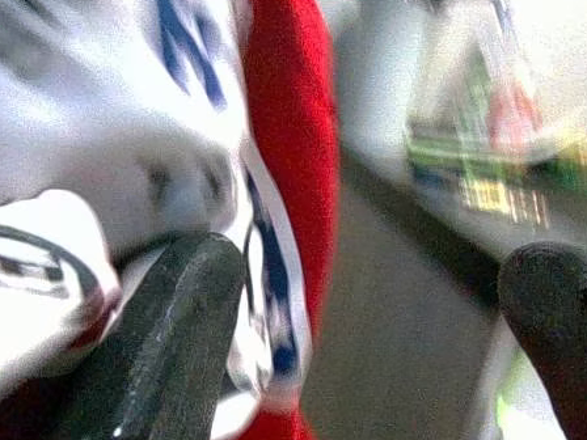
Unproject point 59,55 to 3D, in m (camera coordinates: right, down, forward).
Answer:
(-0.030, -0.021, 0.070)

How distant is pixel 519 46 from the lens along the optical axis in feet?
2.837

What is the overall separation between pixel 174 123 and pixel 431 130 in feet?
2.857

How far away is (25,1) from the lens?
6.8 centimetres

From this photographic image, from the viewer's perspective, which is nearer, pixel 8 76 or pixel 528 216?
pixel 8 76

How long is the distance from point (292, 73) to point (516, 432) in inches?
14.00

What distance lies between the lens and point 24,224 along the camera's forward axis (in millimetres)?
63

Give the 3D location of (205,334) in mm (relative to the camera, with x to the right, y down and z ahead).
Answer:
(-12, 16, 75)

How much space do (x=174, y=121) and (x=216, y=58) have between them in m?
0.028

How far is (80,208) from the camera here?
0.072 meters

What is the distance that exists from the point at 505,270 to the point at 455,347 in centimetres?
36.0

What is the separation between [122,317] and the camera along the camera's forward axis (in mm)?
67

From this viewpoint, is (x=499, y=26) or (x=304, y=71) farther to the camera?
(x=499, y=26)

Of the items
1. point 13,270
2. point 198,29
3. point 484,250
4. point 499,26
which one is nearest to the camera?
point 13,270

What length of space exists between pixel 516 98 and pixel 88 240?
2.952 feet

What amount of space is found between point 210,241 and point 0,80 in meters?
0.036

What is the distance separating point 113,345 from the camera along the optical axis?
0.063 metres

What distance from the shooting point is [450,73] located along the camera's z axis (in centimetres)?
88.7

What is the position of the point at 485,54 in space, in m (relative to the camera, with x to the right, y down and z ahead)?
(0.317, -0.274, 0.853)

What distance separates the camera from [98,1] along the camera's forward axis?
0.075 meters

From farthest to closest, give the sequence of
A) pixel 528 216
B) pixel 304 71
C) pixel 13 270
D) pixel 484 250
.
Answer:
1. pixel 528 216
2. pixel 484 250
3. pixel 304 71
4. pixel 13 270

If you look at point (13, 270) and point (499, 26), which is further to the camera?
point (499, 26)

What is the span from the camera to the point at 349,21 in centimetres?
84.6
